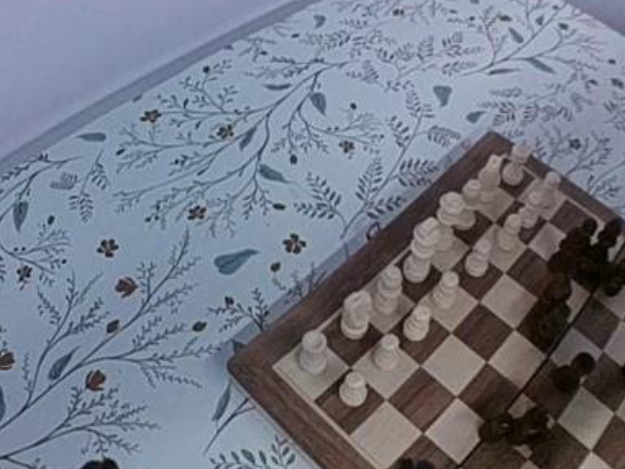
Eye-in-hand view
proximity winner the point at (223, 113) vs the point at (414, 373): The point at (414, 373)
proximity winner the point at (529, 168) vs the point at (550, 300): The point at (550, 300)
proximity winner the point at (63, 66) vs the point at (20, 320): The point at (20, 320)
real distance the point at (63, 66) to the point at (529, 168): 41.8 cm
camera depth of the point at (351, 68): 52.9 cm
